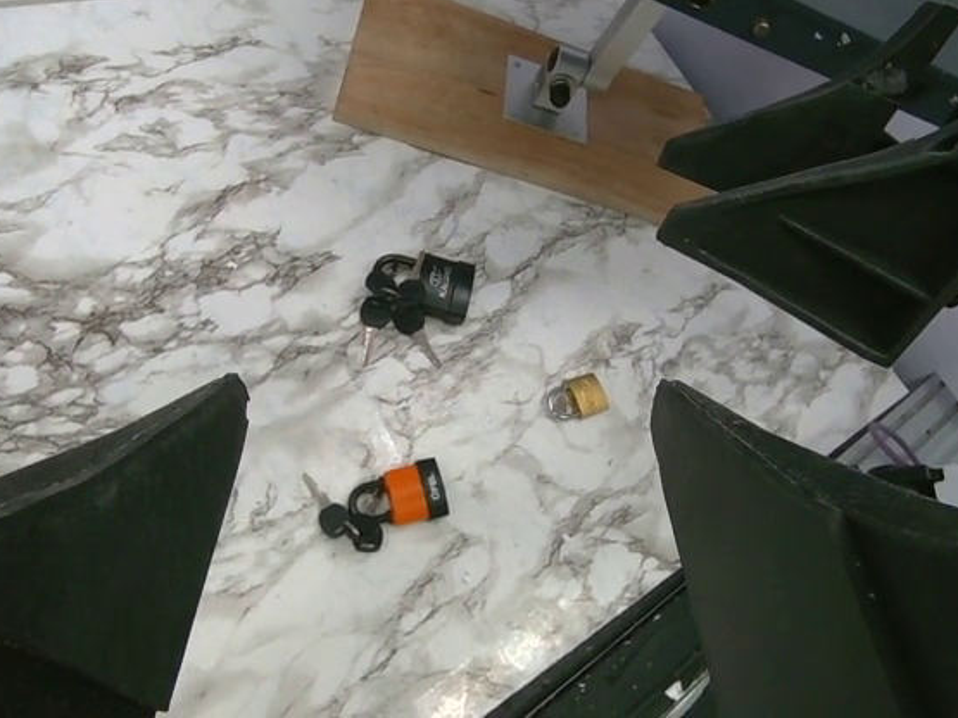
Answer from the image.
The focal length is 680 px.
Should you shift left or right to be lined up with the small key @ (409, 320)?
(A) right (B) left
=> (B)
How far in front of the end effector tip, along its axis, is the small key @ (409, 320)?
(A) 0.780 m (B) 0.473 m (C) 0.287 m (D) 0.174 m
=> (C)
